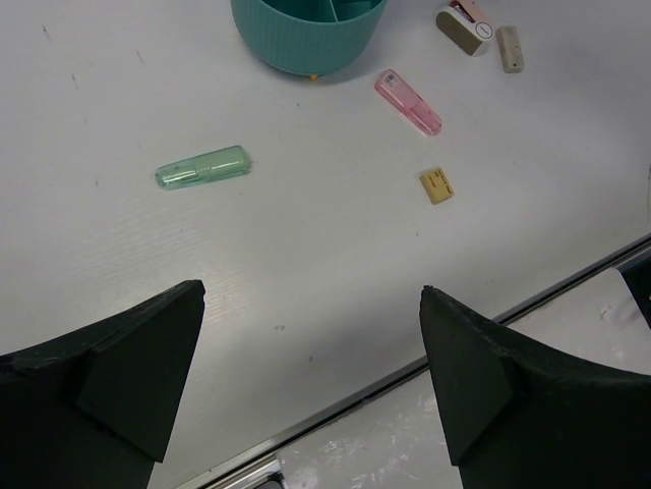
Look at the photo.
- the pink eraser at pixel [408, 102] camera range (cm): 41.8
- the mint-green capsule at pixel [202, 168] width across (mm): 26
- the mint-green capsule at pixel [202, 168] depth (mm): 367
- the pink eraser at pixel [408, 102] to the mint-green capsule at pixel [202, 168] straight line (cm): 22.1
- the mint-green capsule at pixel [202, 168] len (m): 0.087
